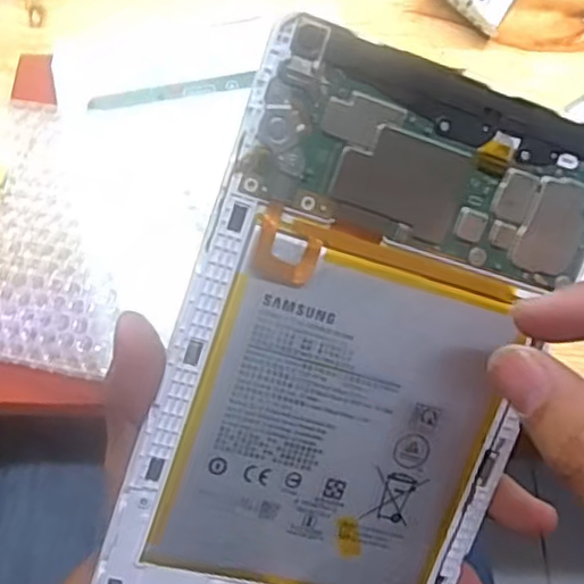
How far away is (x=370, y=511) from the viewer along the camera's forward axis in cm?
24.3

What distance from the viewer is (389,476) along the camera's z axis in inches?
9.50

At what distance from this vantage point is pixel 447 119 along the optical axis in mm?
215

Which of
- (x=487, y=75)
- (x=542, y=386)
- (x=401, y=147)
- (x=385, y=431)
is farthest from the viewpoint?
(x=487, y=75)

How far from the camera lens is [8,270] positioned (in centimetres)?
33.3

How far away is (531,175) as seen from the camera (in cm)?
22.5

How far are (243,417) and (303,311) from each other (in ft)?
0.12

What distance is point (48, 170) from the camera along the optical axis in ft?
1.15

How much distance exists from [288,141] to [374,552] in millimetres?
140

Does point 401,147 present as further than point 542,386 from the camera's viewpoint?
Yes

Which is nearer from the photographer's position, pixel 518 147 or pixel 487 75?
pixel 518 147

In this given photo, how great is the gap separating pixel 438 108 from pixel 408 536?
0.14 m

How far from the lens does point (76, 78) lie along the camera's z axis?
380 millimetres

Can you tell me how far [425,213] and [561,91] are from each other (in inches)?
9.16

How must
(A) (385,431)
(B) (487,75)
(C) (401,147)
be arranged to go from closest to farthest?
(C) (401,147), (A) (385,431), (B) (487,75)

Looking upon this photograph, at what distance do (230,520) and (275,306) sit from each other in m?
0.07

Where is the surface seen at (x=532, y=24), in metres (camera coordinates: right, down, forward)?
(0.143, -0.160, 0.429)

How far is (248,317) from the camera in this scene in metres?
0.22

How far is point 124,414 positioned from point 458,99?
0.14 m

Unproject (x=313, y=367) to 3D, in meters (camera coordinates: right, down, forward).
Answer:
(0.006, 0.023, 0.226)

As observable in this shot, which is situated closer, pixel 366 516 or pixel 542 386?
pixel 542 386

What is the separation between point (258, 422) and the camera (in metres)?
0.23

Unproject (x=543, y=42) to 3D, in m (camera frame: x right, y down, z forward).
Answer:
(0.148, -0.147, 0.424)
